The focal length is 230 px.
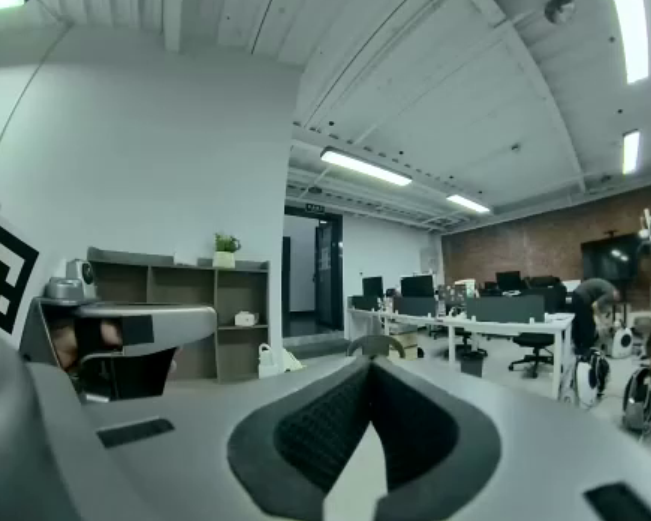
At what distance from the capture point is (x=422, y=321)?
97.57 inches

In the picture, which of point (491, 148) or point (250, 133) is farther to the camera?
point (491, 148)

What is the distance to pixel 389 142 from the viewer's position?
239.4 centimetres

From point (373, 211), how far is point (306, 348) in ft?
9.352

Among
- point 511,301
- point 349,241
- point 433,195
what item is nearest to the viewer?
point 511,301

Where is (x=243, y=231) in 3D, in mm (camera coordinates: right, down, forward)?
(-448, -154, 1218)

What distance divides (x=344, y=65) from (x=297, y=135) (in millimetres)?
905

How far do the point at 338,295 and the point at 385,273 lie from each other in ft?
3.839

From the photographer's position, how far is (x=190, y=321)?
0.152 meters

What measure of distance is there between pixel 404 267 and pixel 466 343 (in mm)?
2297

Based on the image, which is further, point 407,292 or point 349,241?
point 349,241

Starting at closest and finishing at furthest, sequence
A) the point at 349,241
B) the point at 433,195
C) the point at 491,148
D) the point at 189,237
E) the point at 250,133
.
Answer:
the point at 189,237
the point at 250,133
the point at 491,148
the point at 433,195
the point at 349,241

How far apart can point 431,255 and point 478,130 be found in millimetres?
3437

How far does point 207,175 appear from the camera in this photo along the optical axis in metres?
1.153

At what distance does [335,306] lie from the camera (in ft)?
13.790

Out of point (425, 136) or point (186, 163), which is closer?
point (186, 163)

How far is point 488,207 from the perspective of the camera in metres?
3.410

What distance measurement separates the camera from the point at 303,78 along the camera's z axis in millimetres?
1600

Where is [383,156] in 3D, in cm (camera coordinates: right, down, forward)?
(72.3, -135.6, 267.7)

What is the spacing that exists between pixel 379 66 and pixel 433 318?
258.2 cm

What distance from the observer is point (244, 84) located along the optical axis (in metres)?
1.281

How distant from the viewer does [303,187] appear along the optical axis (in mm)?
3441

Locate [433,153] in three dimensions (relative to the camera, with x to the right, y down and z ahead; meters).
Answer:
(1.340, -1.385, 2.480)
